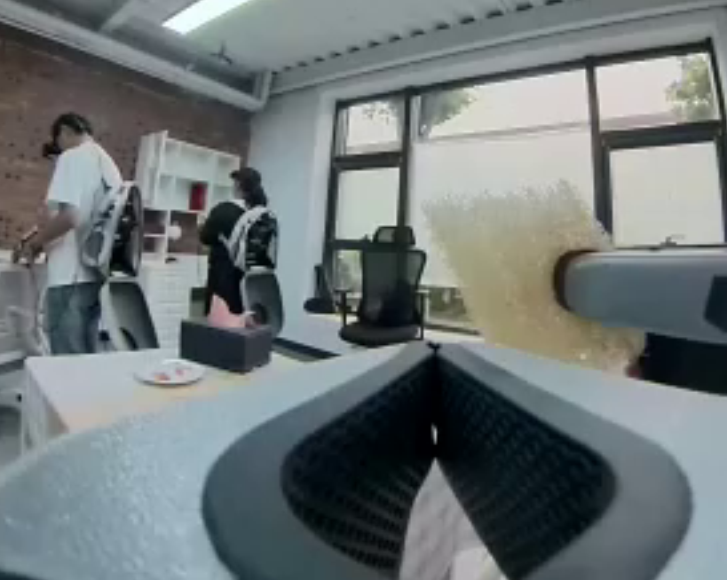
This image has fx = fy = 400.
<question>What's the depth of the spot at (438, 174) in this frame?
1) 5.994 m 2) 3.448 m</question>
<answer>2) 3.448 m</answer>
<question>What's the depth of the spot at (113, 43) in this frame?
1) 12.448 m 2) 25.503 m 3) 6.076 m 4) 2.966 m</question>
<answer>4) 2.966 m</answer>
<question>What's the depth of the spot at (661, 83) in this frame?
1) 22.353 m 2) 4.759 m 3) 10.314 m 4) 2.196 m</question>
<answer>4) 2.196 m</answer>
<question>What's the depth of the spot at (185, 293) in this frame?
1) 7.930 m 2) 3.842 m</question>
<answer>2) 3.842 m</answer>
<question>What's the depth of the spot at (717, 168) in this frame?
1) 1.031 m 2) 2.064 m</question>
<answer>2) 2.064 m</answer>
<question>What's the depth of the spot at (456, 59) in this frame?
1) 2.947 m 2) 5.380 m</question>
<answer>1) 2.947 m</answer>
